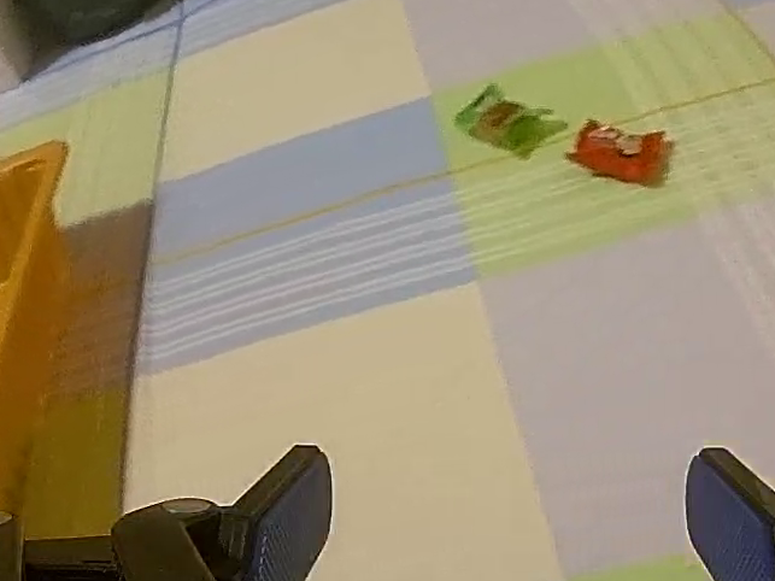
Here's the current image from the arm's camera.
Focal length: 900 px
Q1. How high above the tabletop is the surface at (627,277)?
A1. about 0.0 cm

